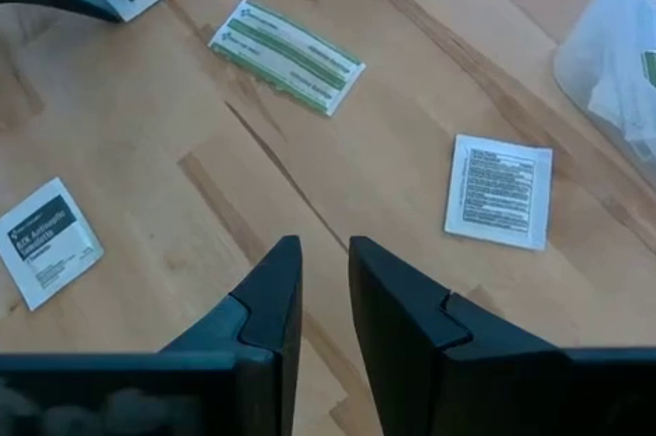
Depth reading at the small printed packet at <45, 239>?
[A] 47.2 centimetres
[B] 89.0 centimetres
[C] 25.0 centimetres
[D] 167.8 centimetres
C
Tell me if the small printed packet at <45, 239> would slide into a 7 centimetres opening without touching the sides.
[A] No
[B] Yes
B
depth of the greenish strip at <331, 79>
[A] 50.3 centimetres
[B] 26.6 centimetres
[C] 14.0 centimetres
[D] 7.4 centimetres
B
